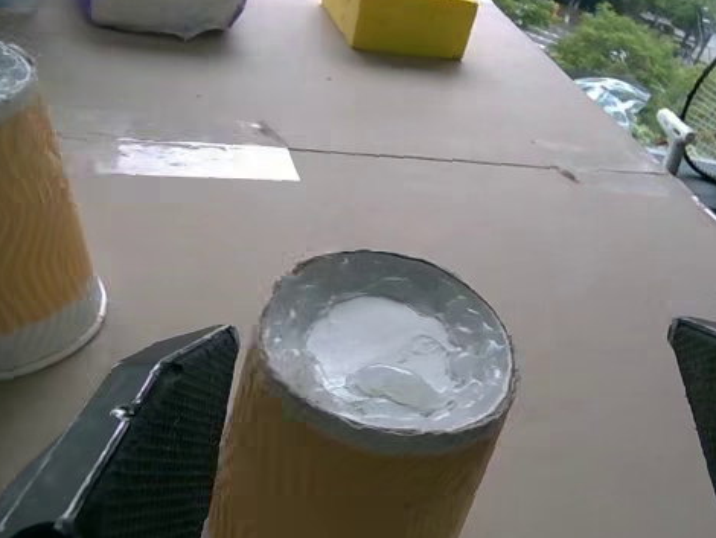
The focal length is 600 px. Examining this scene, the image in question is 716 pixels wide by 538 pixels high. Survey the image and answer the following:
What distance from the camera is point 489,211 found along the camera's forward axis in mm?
313

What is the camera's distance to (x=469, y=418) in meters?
0.113

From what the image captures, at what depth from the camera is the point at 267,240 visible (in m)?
0.257

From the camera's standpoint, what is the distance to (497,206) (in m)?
0.319

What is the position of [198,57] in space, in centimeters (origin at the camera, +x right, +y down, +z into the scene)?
(-9.9, -13.3, 38.4)

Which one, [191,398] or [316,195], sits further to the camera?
[316,195]

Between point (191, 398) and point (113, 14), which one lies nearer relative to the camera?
point (191, 398)

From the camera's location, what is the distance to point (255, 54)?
1.335 ft

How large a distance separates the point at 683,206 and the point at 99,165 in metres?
0.340

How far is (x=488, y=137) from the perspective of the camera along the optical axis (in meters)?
0.384

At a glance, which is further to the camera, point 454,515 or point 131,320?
point 131,320

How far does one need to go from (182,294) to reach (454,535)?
12.8 cm

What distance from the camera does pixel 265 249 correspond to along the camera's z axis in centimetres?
25.2

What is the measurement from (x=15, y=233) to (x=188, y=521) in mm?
130

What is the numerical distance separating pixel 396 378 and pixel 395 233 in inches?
6.58

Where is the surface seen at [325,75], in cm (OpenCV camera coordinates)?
(-2.1, -12.9, 40.3)

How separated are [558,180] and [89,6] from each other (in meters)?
0.320

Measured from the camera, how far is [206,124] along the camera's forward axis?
0.324 meters

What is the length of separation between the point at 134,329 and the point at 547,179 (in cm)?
25.6

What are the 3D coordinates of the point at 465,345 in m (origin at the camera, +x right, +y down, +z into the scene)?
(0.023, 0.016, 0.127)

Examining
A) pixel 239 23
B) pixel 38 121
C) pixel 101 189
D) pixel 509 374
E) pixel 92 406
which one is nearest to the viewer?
pixel 92 406

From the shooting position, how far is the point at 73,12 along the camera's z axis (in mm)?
403

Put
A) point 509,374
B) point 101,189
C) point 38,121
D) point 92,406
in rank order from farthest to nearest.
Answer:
point 101,189, point 38,121, point 509,374, point 92,406
